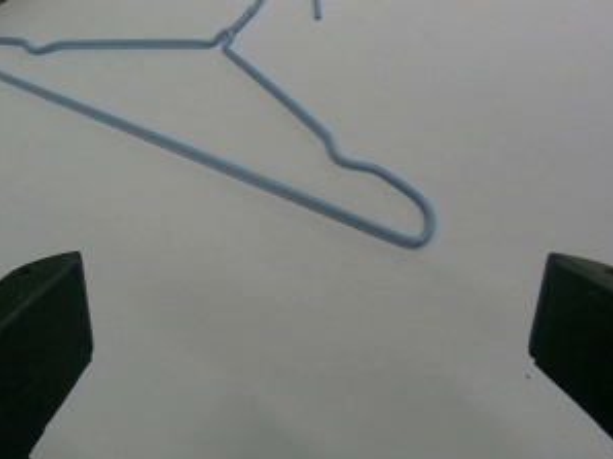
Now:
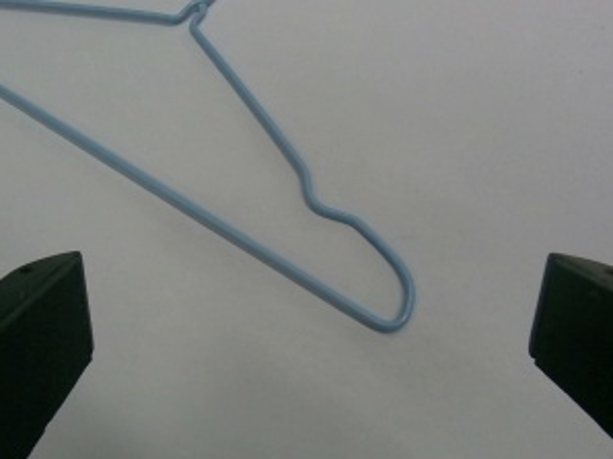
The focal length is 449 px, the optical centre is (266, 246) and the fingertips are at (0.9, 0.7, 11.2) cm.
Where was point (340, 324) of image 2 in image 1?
[371, 244]
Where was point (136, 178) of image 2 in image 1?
[185, 152]
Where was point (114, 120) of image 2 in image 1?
[163, 115]
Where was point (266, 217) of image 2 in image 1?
[298, 172]
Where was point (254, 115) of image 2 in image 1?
[281, 103]
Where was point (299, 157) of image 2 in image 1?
[321, 125]
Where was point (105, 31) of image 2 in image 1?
[152, 56]
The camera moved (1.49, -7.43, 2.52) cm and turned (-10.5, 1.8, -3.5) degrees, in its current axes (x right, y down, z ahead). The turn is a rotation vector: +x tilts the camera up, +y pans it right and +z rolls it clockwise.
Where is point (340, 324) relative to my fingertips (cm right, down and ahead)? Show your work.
Match in image 1: (371, 244)
Lens distortion: small
With the camera's turn undone = (371, 244) rotated by (10.5, -1.8, 3.5) degrees = (360, 167)
Parallax in y = 167 − 324 = -157 px
Pixels from centre = 167 − 246 = -79 px
Depth = (focal length × move down − pixels from centre × move ahead) ÷ parallax = (449 × (-7.43) − (-79) × 2.52) ÷ (-157) = (-3336.07 − (-199.08)) ÷ (-157) = -3136.99 ÷ (-157) = 20.0 cm
Right of the camera = (x − centre x) × depth ÷ focal length = (340 − 266) × 20.0 ÷ 449 = 3.3 cm
Down from the camera = (y − centre y) × depth ÷ focal length = (324 − 246) × 20.0 ÷ 449 = 3.5 cm
Offset = (right, down, depth) − fingertips = (3.3, 3.5, 20.0) − (0.9, 0.7, 11.2) = (2.4, 2.8, 8.8) cm
Would closing now pinch that exact spot? no
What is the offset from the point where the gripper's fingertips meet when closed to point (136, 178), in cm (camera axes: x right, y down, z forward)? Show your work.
Match in image 1: (185, 152)
Lens distortion: small
With the camera's turn undone = (185, 152) rotated by (10.5, -1.8, 3.5) degrees = (174, 55)
Parallax in y = 55 − 178 = -123 px
Pixels from centre = 55 − 246 = -191 px
Depth = (focal length × move down − pixels from centre × move ahead) ÷ parallax = (449 × (-7.43) − (-191) × 2.52) ÷ (-123) = (-3336.07 − (-481.32)) ÷ (-123) = -2854.75 ÷ (-123) = 23.2 cm
Right of the camera = (x − centre x) × depth ÷ focal length = (136 − 266) × 23.2 ÷ 449 = -6.7 cm
Down from the camera = (y − centre y) × depth ÷ focal length = (178 − 246) × 23.2 ÷ 449 = -3.5 cm
Offset = (right, down, depth) − fingertips = (-6.7, -3.5, 23.2) − (0.9, 0.7, 11.2) = (-7.6, -4.2, 12.0) cm
Would closing now pinch that exact spot? no
